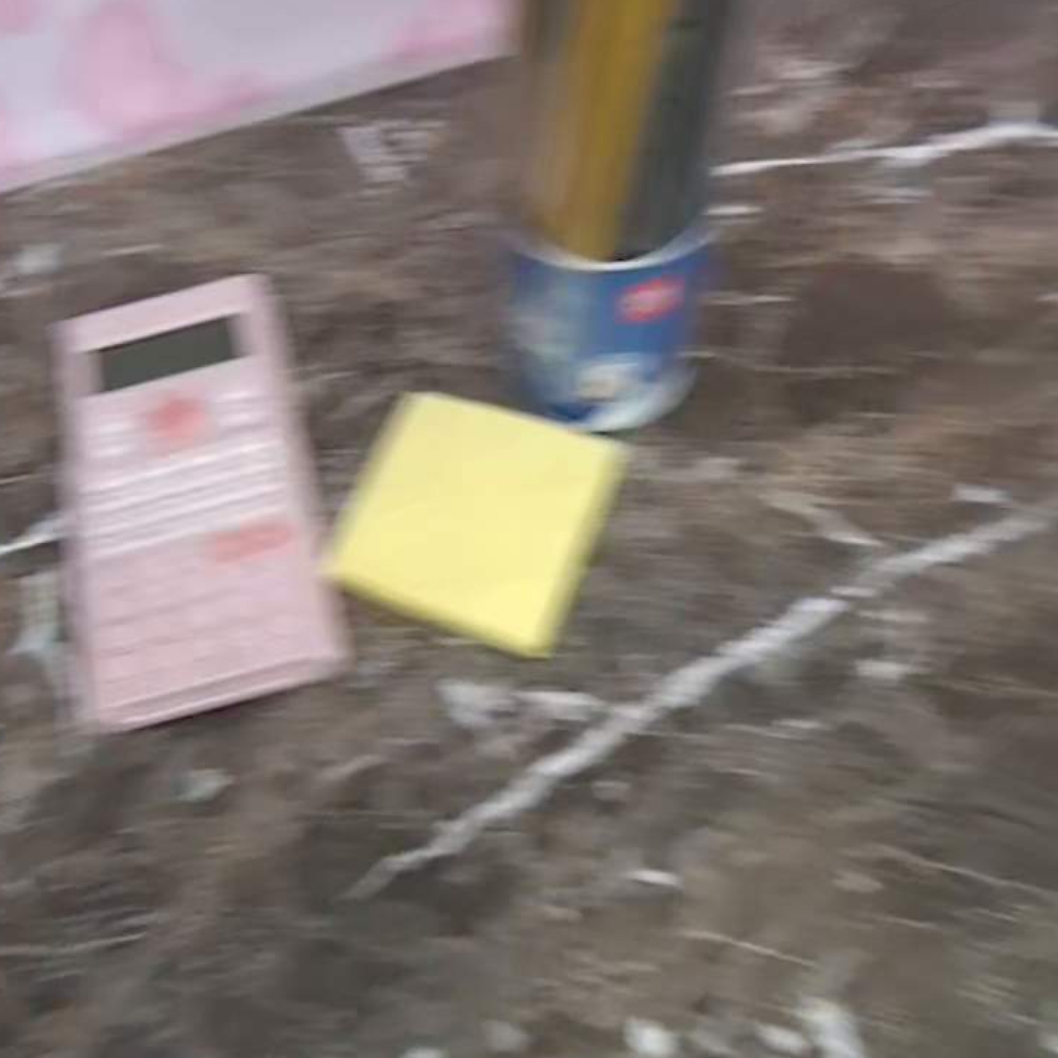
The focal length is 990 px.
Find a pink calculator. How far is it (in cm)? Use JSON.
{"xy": [208, 608], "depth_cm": 31.3}
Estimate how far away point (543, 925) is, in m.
0.275
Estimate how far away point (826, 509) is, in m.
0.323
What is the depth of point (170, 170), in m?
0.435
